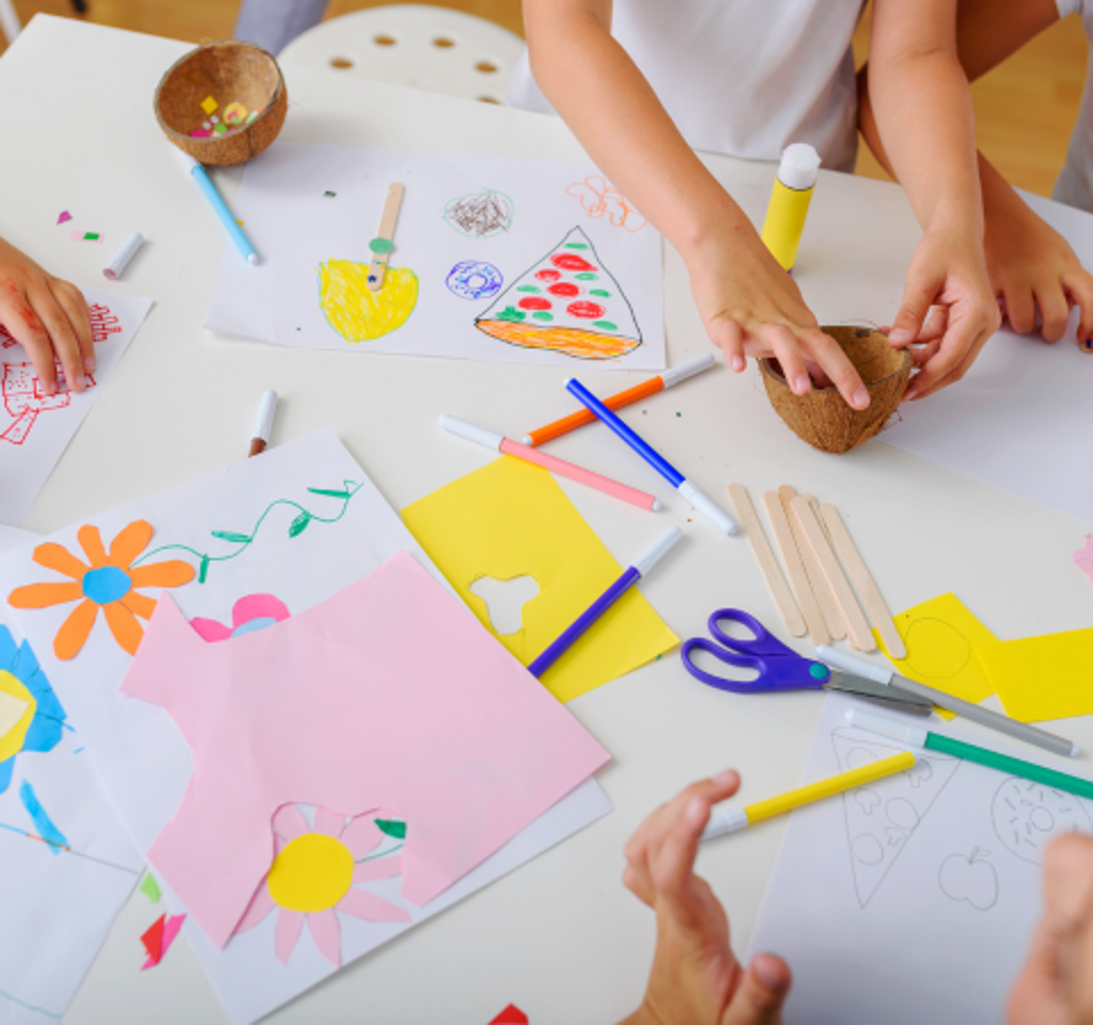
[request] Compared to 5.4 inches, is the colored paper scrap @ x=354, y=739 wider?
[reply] Yep.
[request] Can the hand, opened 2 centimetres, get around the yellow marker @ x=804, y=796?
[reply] Yep.
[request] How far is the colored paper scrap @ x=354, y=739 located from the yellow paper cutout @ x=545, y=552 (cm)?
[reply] 14.9
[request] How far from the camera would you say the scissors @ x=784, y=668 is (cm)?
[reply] 65.7
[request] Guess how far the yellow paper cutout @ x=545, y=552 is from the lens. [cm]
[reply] 69.5
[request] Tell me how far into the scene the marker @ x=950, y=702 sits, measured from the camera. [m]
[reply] 0.654
